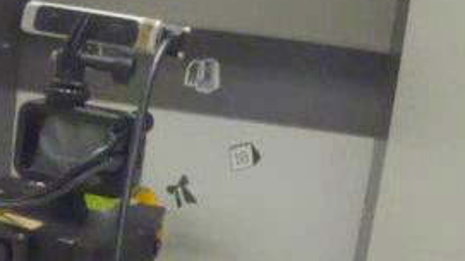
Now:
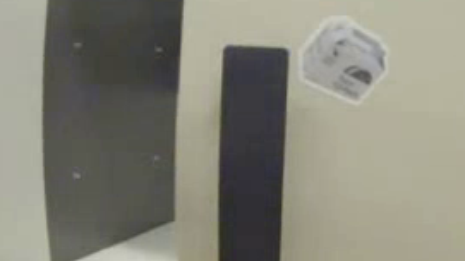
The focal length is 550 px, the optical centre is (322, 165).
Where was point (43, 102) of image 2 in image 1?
out of view
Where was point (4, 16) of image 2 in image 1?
out of view
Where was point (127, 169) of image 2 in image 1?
out of view
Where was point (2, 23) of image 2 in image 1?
out of view
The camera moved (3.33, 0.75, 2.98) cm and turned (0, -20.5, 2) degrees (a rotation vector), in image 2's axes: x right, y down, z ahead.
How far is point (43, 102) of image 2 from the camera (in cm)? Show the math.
In image 1: out of view, so can't triangulate
Depth ≈ 49.1 cm
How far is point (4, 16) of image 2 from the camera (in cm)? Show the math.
In image 1: out of view, so can't triangulate
Depth ≈ 41.5 cm
